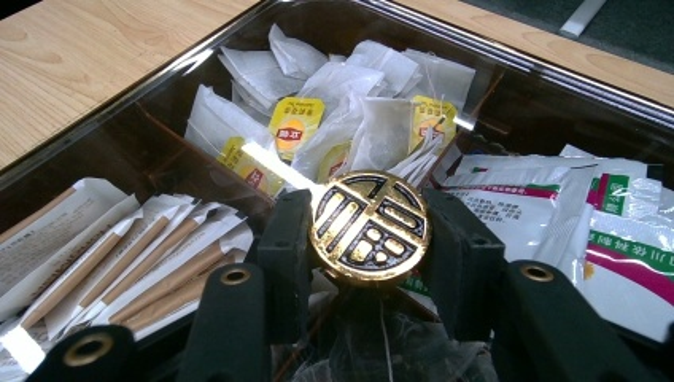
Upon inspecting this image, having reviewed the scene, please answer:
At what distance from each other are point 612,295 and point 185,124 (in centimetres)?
19.1

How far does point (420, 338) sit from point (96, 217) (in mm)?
134

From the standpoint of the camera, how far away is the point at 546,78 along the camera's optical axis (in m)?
0.158

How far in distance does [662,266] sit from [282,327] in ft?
0.432

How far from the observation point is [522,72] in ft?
0.533

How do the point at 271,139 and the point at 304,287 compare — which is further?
the point at 271,139

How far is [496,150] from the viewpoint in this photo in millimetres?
192

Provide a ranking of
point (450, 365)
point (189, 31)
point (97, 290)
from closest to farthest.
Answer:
point (450, 365) < point (97, 290) < point (189, 31)

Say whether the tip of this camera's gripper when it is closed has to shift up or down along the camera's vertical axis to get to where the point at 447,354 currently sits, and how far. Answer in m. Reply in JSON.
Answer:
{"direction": "down", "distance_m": 0.040}

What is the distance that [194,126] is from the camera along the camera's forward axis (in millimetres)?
167

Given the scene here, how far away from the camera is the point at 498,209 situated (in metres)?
0.144

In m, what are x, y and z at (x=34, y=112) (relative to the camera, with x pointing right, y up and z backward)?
(-0.203, 0.053, -0.231)

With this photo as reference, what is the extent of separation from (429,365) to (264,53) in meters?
0.170

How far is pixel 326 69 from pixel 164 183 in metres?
0.099

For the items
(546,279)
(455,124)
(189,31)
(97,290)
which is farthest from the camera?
(189,31)

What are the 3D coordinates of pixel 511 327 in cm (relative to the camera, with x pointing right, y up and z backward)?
(3.3, -2.6, -6.5)

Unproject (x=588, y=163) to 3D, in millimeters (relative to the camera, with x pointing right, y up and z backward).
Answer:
(109, 12, -148)

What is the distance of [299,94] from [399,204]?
0.104m

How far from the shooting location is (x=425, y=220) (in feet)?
0.285

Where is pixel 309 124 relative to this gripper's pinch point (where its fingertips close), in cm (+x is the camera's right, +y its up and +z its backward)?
(-2.1, 3.6, -4.5)

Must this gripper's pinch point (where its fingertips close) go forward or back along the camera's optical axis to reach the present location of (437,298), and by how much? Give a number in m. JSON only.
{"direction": "back", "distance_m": 0.027}

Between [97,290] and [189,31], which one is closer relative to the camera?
[97,290]

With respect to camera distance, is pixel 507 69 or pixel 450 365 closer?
pixel 450 365

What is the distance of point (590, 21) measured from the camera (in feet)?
4.395

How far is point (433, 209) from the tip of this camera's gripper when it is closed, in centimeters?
3.0

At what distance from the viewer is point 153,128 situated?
15.6cm

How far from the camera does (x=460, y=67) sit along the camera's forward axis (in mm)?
177
